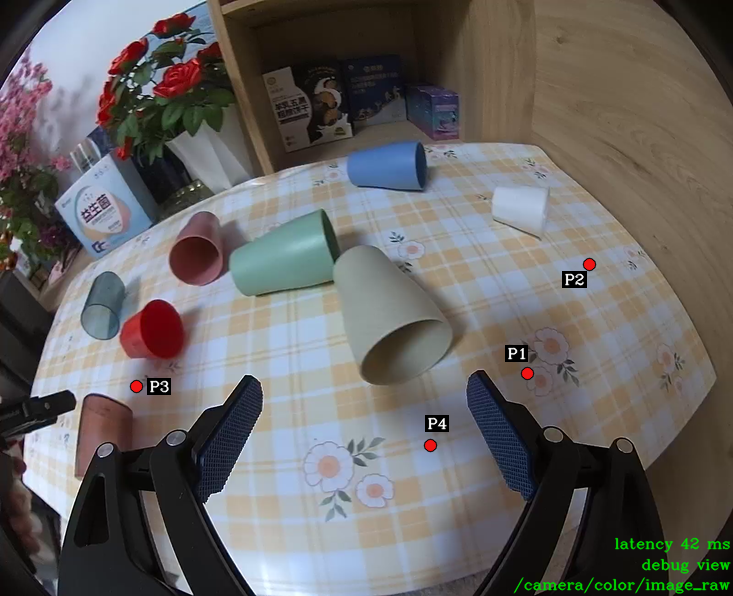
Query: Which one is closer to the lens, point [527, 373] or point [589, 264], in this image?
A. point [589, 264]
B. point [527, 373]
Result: B
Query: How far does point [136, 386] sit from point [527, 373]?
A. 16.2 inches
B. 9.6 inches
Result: A
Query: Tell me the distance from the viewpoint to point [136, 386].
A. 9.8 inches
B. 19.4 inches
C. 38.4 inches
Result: A
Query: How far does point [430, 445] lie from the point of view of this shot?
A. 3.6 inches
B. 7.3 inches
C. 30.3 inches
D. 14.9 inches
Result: B
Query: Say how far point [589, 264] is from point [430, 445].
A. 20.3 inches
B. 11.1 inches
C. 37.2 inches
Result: B
